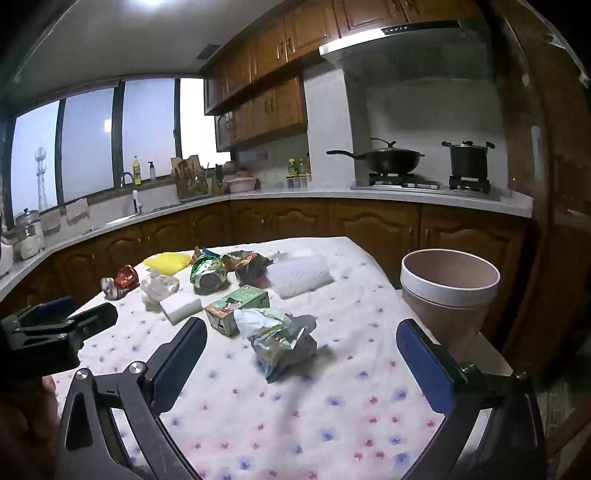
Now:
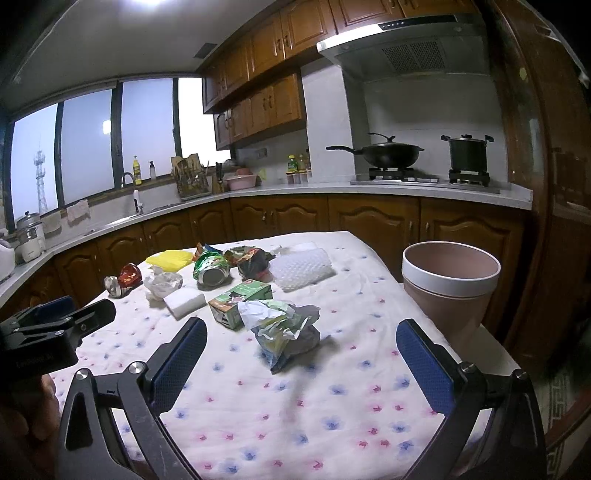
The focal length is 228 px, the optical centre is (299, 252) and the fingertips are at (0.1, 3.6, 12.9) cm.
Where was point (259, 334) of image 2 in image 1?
[255, 344]
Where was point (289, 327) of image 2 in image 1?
[285, 336]
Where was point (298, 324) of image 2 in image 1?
[295, 333]
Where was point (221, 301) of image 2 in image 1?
[217, 307]
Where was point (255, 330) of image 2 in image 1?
[251, 339]
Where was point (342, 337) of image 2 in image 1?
[339, 347]
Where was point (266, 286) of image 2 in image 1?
[263, 293]
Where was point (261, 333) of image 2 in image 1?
[257, 343]
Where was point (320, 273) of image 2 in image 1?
[318, 280]
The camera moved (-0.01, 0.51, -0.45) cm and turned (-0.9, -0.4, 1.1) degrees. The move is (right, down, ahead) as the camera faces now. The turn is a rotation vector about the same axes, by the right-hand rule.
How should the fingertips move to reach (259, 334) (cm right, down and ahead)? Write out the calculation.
Match in image 1: (255, 344)
Lens distortion: small
With the camera's turn undone = (255, 344) rotated by (0.9, 0.4, -1.1) degrees = (259, 341)
Shift in y = 341 − 334 = 7 px, too small to triangulate
Depth ≈ 20.2 cm
Right of the camera ≈ -3.8 cm
Down from the camera ≈ 7.7 cm
From the fingertips = (right, down, depth) − fingertips = (-3.8, 7.7, 20.2) − (0.1, 3.6, 12.9) = (-3.9, 4.1, 7.3) cm
If I closed now, would that point be between the fingertips? no
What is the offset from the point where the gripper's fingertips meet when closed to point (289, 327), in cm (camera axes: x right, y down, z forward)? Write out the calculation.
Match in image 1: (285, 336)
Lens distortion: small
With the camera's turn undone = (285, 336) rotated by (0.9, 0.4, -1.1) degrees = (288, 332)
Shift in y = 332 − 327 = 5 px, too small to triangulate
Depth ≈ 20.8 cm
Right of the camera ≈ -1.0 cm
Down from the camera ≈ 7.0 cm
From the fingertips = (right, down, depth) − fingertips = (-1.0, 7.0, 20.8) − (0.1, 3.6, 12.9) = (-1.1, 3.4, 7.9) cm
If I closed now, would that point be between the fingertips? no
